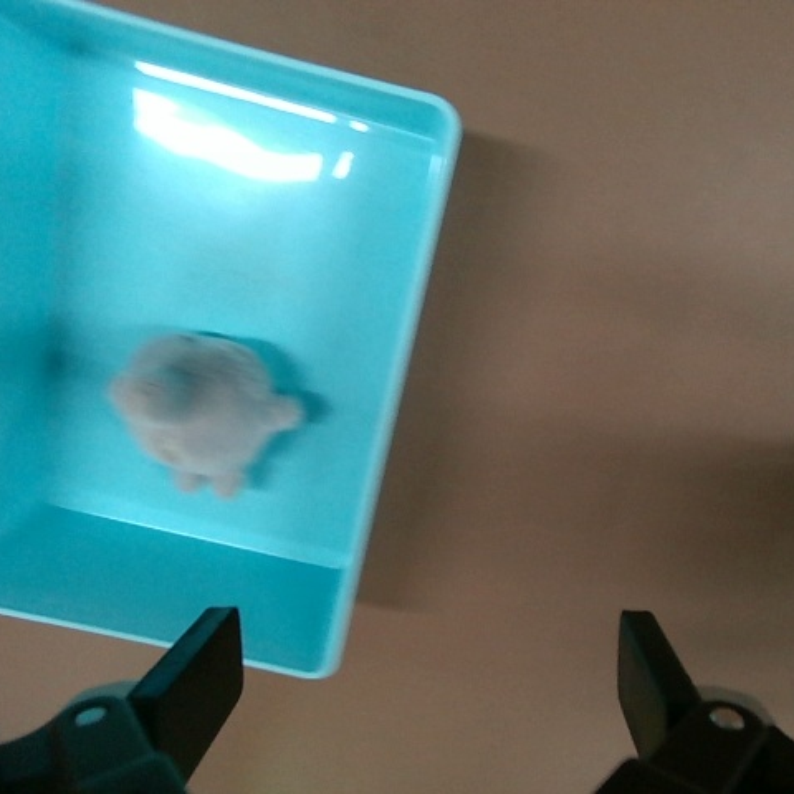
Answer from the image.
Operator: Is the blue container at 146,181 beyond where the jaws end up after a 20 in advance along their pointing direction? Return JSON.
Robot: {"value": false}
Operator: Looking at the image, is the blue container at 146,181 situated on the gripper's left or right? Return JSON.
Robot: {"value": "left"}
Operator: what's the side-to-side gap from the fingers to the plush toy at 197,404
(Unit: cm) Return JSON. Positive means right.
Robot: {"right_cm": -14.1}
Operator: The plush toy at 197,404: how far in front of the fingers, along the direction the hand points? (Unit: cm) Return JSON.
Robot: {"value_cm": 19.5}
